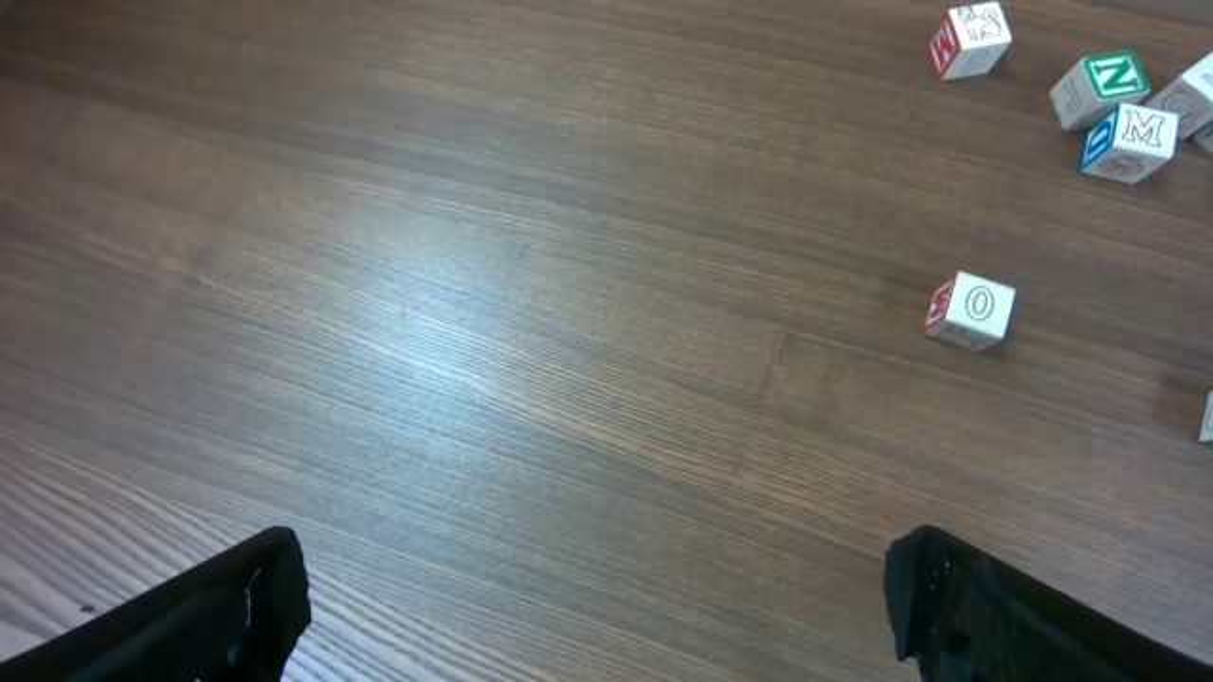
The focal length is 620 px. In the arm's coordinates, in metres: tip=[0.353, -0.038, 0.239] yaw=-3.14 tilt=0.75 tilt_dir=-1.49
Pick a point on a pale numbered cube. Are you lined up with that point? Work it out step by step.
Pale numbered cube: pixel (1130, 139)
Going straight down, the gripper lands at: (640, 538)
Offset right in the picture ≈ 0.286 m
Offset up in the picture ≈ 0.224 m
Picture right, in the arm's axes = (cos(yaw), sin(yaw)) = (cos(-3.14), sin(-3.14)) = (-1.000, -0.002)
Picture up, in the arm's axes = (-sin(yaw), cos(yaw)) = (0.002, -1.000)
Move = offset right * picture right + offset up * picture up = 0.286 * (-1.000, -0.002) + 0.224 * (0.002, -1.000) = (-0.286, -0.225) m
Target = tip + move = (0.353, -0.038) + (-0.286, -0.225) = (0.067, -0.263) m
Distance to move = sqrt((-0.286)^2 + (-0.225)^2) = 0.364 m
Lined up (within 0.02 m)? 0.364 >= 0.02, so no
